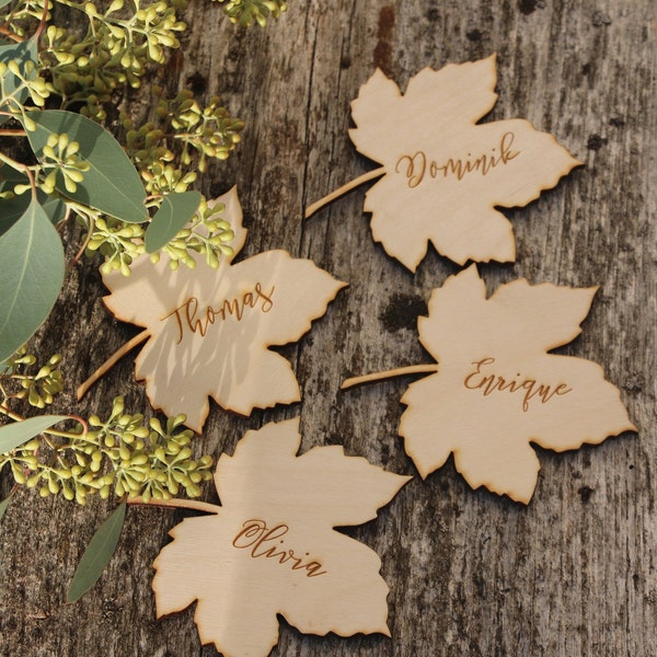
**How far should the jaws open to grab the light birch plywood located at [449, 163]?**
About 8 centimeters

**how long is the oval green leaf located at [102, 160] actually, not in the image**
About 5 centimeters

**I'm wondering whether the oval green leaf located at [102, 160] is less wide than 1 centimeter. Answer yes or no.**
No

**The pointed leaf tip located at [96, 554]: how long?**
About 3 centimeters

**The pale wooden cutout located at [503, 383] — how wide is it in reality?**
About 8 centimeters

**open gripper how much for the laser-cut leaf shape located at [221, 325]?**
About 8 centimeters

